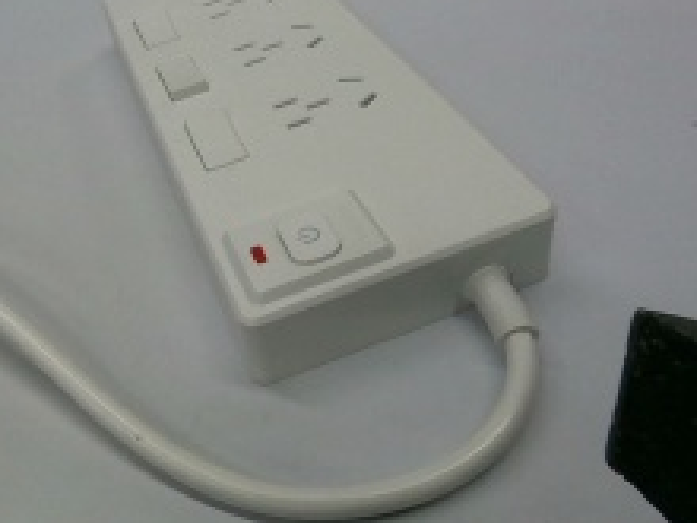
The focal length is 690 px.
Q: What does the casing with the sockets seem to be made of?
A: It seems to be made of hard plastic.
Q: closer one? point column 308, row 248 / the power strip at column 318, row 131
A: point column 308, row 248
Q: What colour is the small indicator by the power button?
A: The small indicator is red.
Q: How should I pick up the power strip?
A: Grip it by the sides of its body rather than pulling on the cord, and keep clear of the socket slots.
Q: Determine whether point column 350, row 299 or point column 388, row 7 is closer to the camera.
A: point column 350, row 299
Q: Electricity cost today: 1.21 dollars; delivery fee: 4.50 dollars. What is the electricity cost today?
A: The electricity cost today is 1.21 dollars.
